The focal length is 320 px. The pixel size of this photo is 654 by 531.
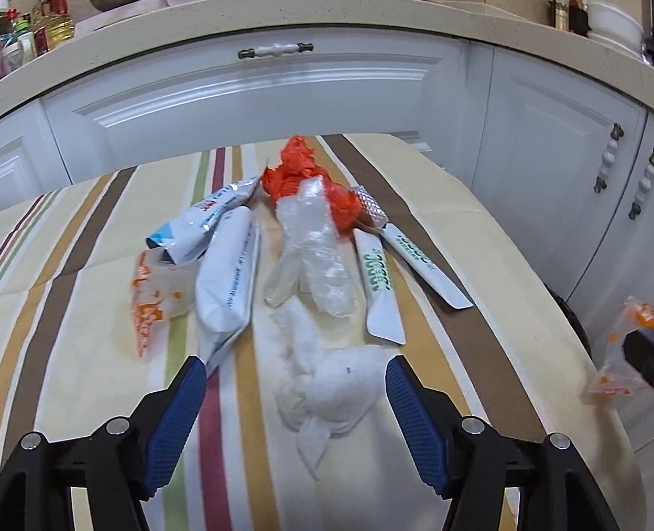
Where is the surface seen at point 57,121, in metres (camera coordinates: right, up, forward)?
(-0.427, 0.245, 0.348)

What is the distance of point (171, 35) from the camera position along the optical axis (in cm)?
33.9

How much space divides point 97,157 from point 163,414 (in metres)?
0.538

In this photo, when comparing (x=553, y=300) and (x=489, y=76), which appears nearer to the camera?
(x=553, y=300)

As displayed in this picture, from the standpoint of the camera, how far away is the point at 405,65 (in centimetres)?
52.0

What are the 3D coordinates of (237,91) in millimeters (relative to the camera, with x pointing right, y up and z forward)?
(-139, 283, 455)

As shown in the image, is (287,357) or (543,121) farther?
(543,121)

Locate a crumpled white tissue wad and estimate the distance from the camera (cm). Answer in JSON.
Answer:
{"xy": [333, 388], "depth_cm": 12.0}

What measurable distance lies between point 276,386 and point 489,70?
27.22 inches

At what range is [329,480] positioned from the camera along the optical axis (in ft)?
0.384

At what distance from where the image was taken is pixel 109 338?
0.169 metres

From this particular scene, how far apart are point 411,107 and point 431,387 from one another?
1.939 feet

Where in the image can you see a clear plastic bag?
(311, 252)

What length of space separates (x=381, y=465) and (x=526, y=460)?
0.246 feet

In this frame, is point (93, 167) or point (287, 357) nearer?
point (287, 357)

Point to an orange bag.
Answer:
(300, 174)

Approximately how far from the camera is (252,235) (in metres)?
0.215

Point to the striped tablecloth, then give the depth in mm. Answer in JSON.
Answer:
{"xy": [33, 309], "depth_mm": 183}

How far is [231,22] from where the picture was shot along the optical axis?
361mm

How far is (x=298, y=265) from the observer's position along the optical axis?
17.4 cm

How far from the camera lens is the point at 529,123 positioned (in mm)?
478
